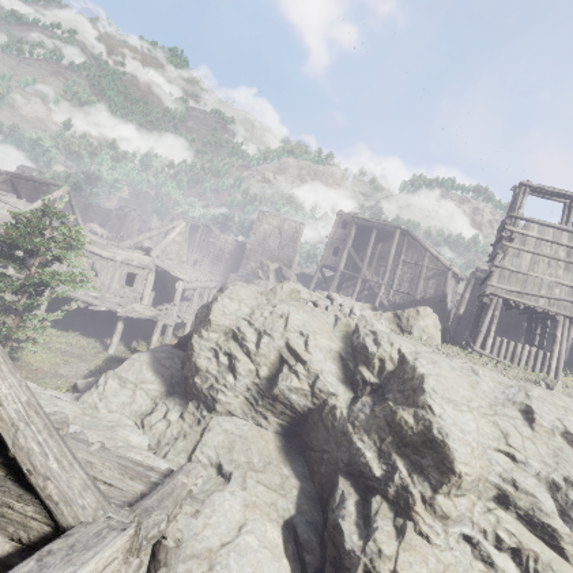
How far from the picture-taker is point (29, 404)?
15.8ft

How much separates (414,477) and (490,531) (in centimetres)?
196

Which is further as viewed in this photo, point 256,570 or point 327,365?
point 327,365

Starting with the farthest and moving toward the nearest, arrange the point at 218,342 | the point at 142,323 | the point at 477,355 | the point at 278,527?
the point at 142,323
the point at 477,355
the point at 218,342
the point at 278,527

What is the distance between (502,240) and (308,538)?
14.9 m

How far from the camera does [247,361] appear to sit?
14.6 m

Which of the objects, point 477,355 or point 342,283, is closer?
point 477,355

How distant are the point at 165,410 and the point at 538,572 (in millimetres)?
11018

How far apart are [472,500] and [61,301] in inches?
1044

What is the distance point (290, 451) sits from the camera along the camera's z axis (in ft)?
45.3

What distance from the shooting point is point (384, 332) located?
1430cm

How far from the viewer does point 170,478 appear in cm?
622

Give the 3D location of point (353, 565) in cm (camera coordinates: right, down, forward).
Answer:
(149, 584, 1006)

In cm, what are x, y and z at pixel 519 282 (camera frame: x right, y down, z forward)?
(1044, -20, 1875)

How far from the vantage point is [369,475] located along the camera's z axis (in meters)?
11.4

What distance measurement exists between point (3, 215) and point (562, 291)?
108 ft

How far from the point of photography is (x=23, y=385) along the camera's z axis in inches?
193

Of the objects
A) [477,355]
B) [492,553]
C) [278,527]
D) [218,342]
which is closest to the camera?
[492,553]

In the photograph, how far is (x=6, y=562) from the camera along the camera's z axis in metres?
4.58

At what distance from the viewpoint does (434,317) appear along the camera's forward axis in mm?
19134

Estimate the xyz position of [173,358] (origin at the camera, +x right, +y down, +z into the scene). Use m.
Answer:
(-4.22, 2.64, 17.65)

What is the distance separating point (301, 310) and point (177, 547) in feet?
30.9

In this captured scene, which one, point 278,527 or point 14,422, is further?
point 278,527
